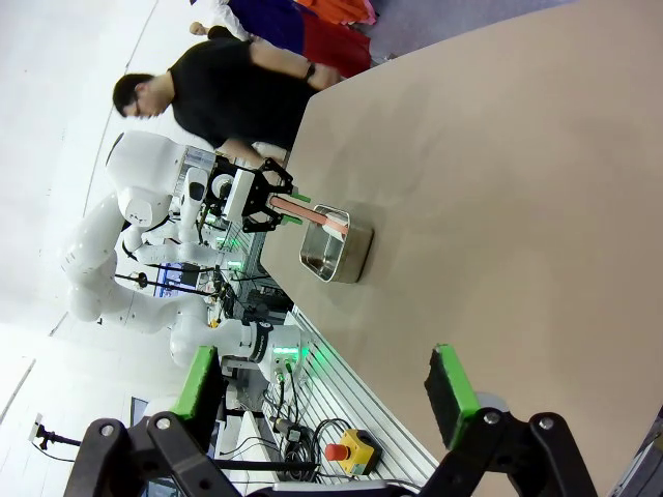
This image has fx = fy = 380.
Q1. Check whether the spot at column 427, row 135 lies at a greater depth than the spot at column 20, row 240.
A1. no

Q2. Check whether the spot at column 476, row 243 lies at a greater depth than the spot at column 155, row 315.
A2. no

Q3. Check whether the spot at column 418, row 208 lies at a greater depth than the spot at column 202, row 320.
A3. no

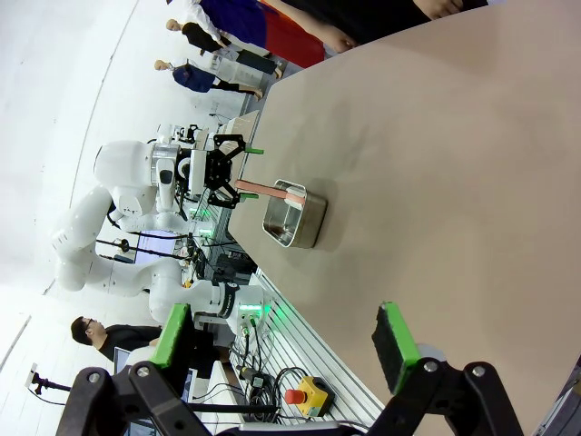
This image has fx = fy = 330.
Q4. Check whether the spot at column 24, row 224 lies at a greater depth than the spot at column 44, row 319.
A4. yes

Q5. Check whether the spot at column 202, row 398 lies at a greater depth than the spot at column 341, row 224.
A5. yes

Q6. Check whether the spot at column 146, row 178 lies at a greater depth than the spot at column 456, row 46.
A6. yes

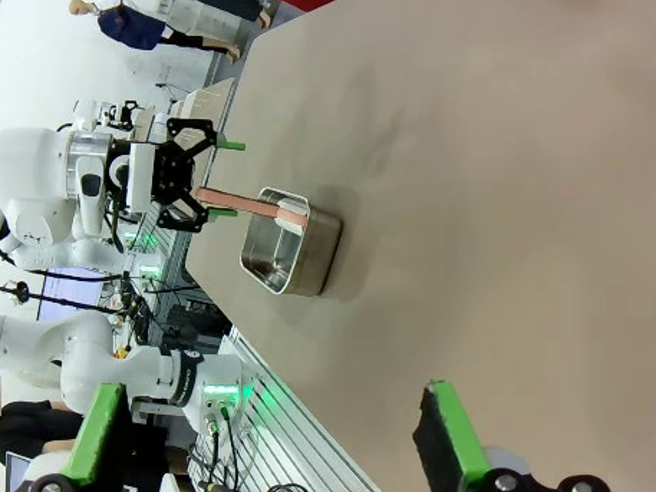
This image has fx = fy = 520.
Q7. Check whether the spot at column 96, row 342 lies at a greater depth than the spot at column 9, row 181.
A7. yes

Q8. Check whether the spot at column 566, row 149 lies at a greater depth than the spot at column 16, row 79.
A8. no

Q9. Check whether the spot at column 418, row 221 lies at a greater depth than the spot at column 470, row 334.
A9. yes

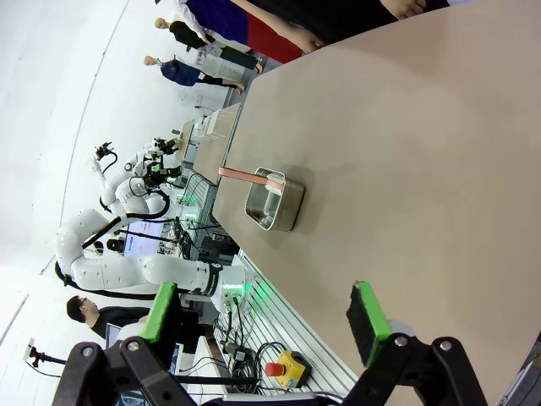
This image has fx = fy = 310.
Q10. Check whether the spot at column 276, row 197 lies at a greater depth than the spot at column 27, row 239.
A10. no

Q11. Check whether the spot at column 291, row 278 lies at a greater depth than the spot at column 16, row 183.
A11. no

